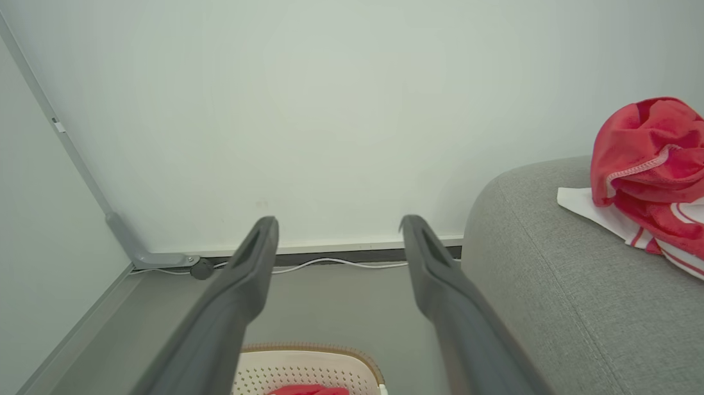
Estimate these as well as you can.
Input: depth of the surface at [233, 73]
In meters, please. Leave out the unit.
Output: 0.577
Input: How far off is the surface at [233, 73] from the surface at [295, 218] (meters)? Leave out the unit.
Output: 0.339
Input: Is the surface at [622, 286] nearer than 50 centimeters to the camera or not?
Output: yes
